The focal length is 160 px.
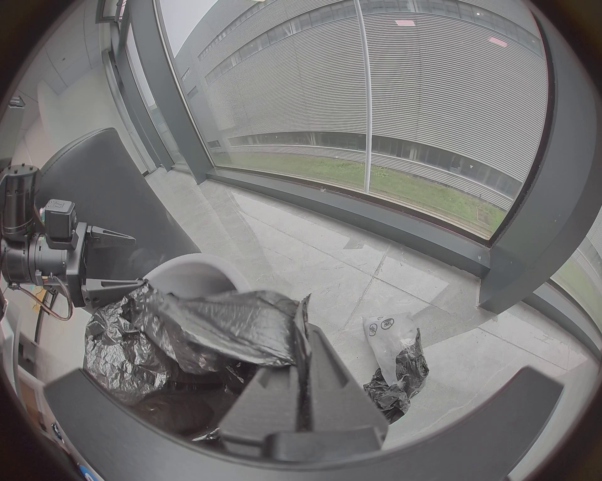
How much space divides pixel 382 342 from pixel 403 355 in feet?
0.138

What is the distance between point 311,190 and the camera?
20.66 inches

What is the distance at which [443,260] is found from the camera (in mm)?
314

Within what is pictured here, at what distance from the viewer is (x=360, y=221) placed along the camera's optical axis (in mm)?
424

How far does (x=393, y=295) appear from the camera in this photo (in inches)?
12.05

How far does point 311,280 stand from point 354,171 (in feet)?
1.071

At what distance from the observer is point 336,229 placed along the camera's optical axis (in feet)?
1.485

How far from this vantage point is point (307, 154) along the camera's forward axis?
0.498m

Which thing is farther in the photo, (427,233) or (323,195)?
(323,195)

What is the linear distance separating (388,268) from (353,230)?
0.464 ft

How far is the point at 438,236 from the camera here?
31.6 cm

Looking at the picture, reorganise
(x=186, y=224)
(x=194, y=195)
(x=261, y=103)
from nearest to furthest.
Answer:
(x=261, y=103) < (x=186, y=224) < (x=194, y=195)

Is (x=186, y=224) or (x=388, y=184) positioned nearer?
(x=388, y=184)

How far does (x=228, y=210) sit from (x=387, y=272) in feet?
2.001

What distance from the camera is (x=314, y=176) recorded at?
1.768 feet

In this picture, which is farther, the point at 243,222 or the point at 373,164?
the point at 243,222

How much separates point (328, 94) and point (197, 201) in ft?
2.608

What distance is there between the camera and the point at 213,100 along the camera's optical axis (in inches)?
21.63

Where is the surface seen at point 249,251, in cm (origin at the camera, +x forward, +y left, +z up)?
(46.5, 14.4, -2.9)

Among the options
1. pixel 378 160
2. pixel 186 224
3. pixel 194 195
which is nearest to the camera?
pixel 378 160

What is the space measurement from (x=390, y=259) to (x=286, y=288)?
25.5 centimetres

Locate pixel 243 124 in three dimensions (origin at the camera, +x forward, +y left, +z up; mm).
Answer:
(567, 228, 482)

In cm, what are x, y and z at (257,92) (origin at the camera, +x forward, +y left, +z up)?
(42.5, 14.0, 50.7)
